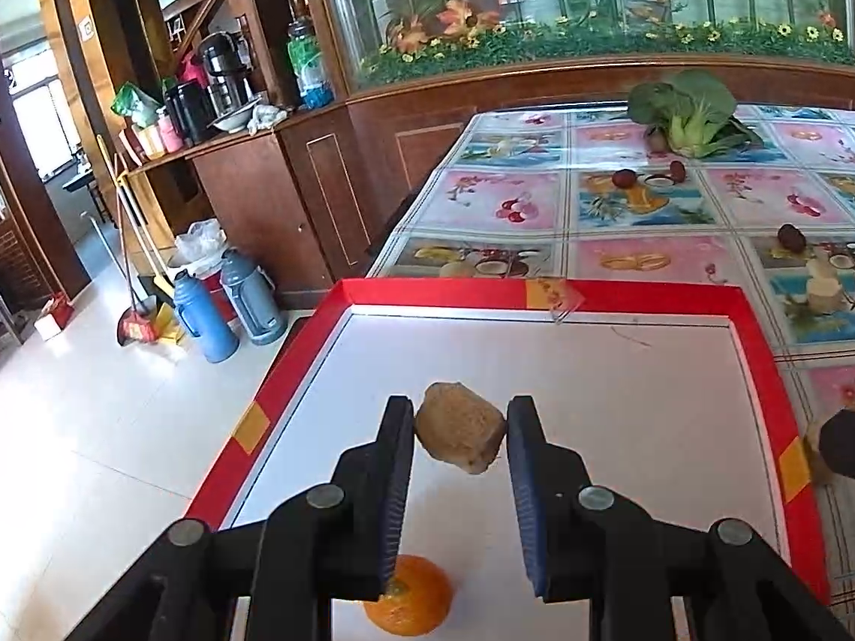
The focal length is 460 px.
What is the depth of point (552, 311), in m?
0.287
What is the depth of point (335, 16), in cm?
125.7
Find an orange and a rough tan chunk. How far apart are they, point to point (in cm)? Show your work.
Orange: pixel (413, 605), depth: about 13.3 cm
Rough tan chunk: pixel (459, 428), depth: about 11.5 cm
Gap in the image plane: about 7.4 cm
Depth gap = 13.3 - 11.5 = 1.8 cm
Total distance = sqrt(gap in the image plane^2 + depth gap^2) = sqrt(7.4^2 + 1.8^2) = 7.6 cm
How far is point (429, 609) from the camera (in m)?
0.135
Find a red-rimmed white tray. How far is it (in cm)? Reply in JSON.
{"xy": [659, 381], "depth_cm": 22.8}
